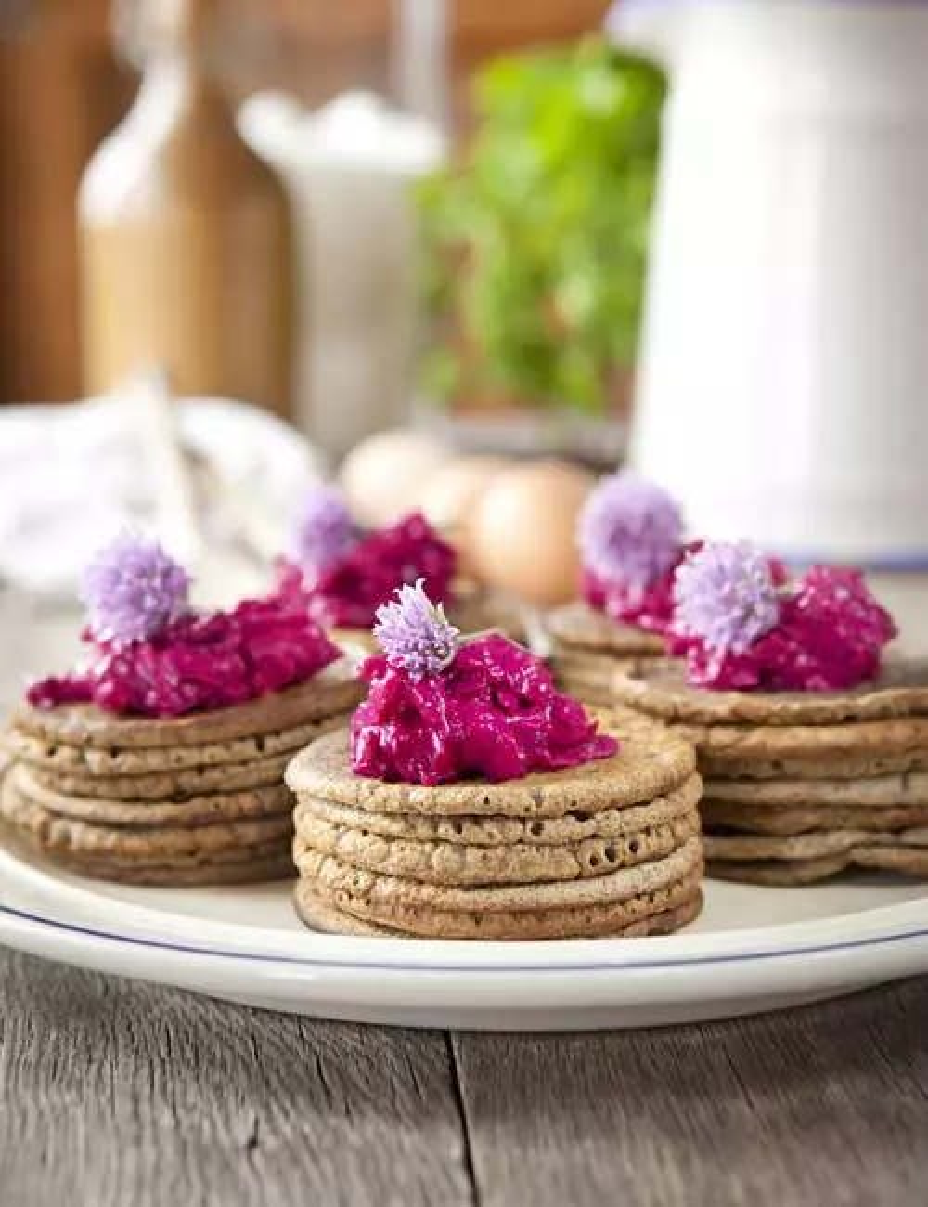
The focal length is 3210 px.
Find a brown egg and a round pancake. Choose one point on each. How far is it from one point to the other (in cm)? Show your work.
Brown egg: at (531, 530), depth ≈ 95.3 cm
Round pancake: at (509, 799), depth ≈ 63.0 cm
Gap in the image plane ≈ 6.1 cm
Depth gap = 95.3 - 63.0 = 32.3 cm
Total distance = √(gap in the image plane² + depth gap²) = √(6.1² + 32.3²) = 32.9 cm
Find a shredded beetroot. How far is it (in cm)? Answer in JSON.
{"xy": [199, 663], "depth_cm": 69.5}
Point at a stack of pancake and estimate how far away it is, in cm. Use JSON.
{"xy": [502, 847], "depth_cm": 63.1}
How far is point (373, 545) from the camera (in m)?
0.80
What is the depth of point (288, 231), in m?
1.18
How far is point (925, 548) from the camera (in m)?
0.96
